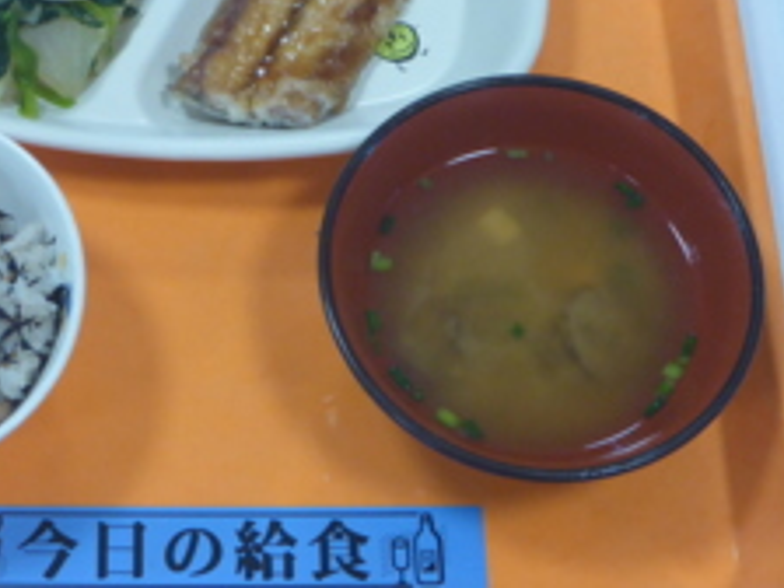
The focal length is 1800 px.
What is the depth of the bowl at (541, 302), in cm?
49.5
